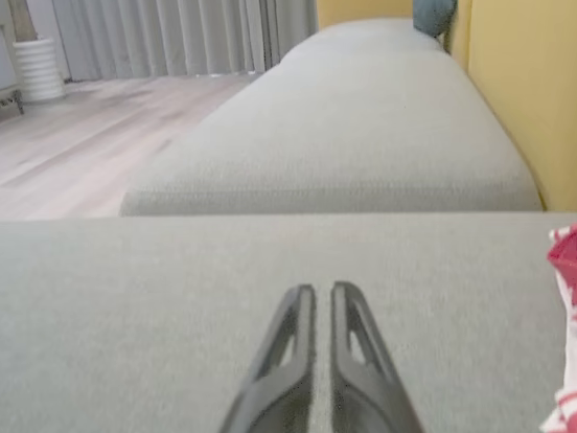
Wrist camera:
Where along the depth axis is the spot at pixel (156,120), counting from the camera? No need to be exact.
about 262cm
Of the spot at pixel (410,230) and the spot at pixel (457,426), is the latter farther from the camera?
no
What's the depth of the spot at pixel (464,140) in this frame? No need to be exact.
about 70cm
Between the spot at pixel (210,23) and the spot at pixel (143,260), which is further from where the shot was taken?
the spot at pixel (210,23)
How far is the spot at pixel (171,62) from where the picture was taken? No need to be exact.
about 392cm
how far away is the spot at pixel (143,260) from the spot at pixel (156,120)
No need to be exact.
about 235cm
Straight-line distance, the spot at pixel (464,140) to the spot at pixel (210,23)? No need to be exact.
about 338cm
